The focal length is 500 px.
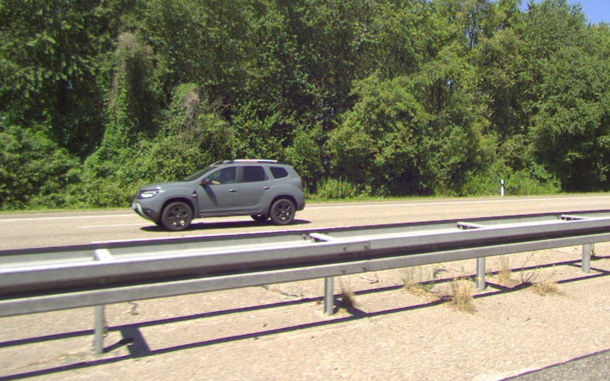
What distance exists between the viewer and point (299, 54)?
30.0m

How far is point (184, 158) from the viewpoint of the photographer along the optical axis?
26.4m

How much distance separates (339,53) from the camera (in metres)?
33.0

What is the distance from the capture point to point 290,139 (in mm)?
31298

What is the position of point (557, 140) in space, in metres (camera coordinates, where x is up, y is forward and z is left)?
(3.87, 39.24, -20.77)

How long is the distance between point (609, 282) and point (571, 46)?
39830 millimetres

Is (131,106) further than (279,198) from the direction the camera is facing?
Yes

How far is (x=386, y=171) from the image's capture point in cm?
3152

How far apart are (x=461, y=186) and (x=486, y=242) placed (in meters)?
30.7

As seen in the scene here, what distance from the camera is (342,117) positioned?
31666 millimetres

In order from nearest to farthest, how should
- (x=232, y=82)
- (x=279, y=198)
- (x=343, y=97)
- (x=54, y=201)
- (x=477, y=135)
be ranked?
1. (x=279, y=198)
2. (x=54, y=201)
3. (x=232, y=82)
4. (x=343, y=97)
5. (x=477, y=135)

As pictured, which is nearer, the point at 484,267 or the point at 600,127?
the point at 484,267

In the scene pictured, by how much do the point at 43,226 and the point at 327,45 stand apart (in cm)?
2401

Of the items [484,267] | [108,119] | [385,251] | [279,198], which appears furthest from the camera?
[108,119]

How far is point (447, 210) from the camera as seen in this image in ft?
55.8

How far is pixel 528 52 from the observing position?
42.7 m

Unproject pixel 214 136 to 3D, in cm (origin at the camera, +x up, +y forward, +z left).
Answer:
(292, 2816, 495)

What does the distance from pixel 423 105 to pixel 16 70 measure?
24.1 m

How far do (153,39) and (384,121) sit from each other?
48.2 feet

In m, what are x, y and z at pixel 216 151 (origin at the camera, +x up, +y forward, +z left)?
(2.06, 27.52, 4.76)

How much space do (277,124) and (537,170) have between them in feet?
75.3

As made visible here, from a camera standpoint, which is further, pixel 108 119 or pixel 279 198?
pixel 108 119

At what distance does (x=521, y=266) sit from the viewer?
6869 millimetres
